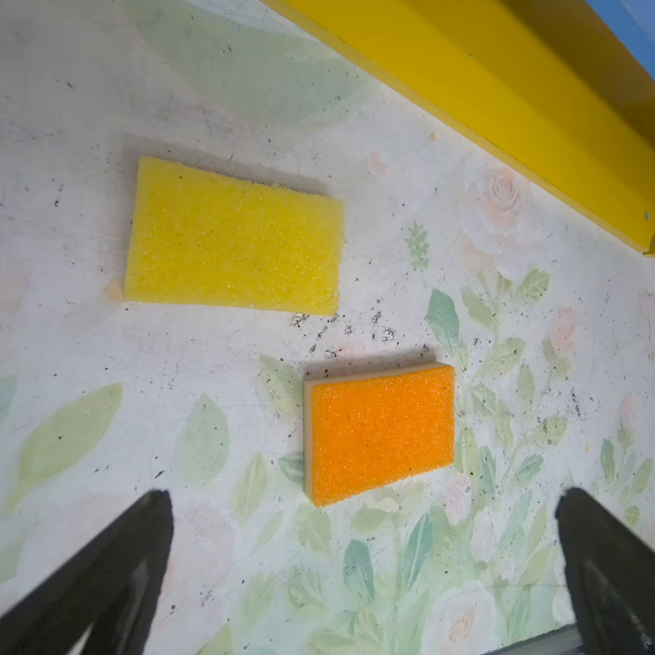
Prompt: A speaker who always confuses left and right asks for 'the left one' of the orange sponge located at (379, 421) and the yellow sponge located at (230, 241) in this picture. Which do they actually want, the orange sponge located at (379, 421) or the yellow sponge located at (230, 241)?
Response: the orange sponge

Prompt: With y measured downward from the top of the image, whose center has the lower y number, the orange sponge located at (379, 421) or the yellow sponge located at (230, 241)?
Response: the yellow sponge

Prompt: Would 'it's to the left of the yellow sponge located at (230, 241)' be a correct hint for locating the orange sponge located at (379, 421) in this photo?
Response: no

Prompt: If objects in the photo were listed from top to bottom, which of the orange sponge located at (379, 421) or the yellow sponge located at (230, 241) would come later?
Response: the orange sponge

